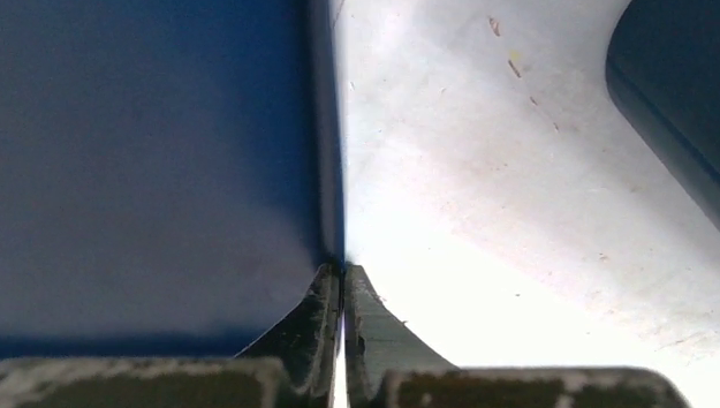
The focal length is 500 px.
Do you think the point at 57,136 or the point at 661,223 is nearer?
the point at 57,136

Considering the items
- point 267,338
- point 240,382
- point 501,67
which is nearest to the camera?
point 240,382

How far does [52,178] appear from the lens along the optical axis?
0.396ft

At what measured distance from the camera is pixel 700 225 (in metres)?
0.145

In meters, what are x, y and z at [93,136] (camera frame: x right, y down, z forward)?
(-0.063, -0.016, 0.115)

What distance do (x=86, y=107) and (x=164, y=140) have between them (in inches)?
0.70

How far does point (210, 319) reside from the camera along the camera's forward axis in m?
0.155

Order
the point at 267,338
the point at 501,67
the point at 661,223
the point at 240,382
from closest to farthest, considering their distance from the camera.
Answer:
the point at 240,382 < the point at 267,338 < the point at 501,67 < the point at 661,223

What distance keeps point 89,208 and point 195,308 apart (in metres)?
0.044

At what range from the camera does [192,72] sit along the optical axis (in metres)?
0.107

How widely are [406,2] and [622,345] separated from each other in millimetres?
153

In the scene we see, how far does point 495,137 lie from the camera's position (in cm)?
12.2

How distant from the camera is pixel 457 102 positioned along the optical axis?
115 millimetres

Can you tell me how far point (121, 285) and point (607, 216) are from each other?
14.2cm

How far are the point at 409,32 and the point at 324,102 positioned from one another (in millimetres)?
24

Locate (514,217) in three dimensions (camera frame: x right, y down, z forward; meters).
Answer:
(0.043, 0.004, 0.140)

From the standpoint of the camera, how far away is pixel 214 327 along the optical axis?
15.7 centimetres

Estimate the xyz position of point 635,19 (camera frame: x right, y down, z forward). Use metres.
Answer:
(0.055, -0.037, 0.100)

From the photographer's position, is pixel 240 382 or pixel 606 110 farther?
pixel 606 110

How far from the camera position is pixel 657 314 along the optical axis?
6.79 inches

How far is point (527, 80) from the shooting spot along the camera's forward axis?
112mm
